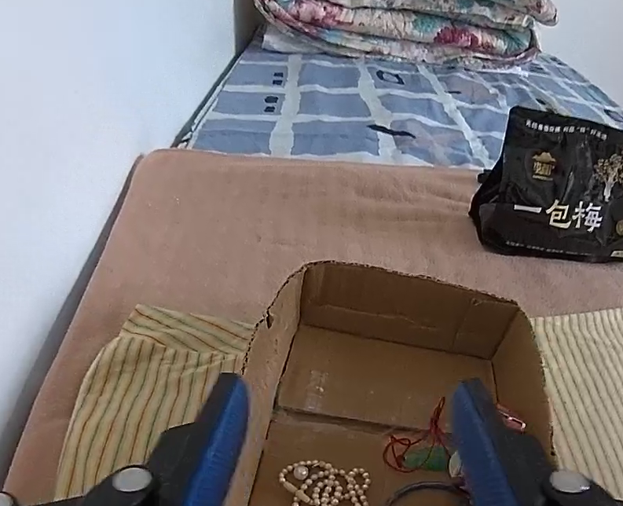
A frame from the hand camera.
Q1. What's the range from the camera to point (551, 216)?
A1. 44.7 cm

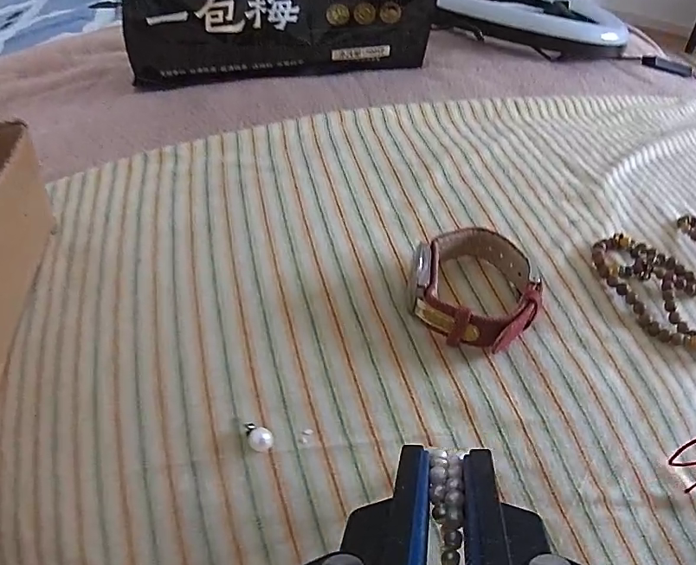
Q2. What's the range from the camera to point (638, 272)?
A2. 24.7 cm

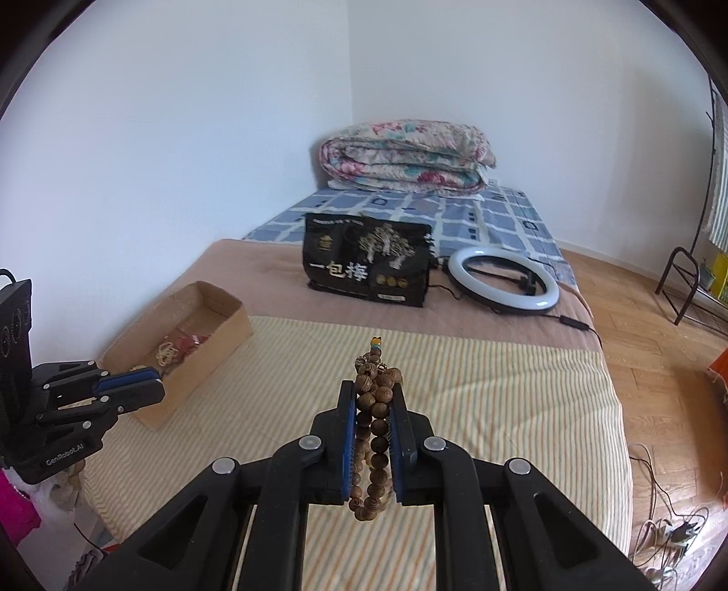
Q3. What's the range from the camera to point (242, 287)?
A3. 57.3 cm

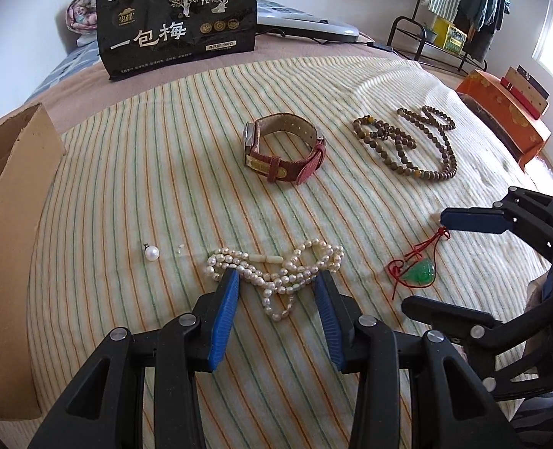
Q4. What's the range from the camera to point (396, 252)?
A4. 13.7 cm

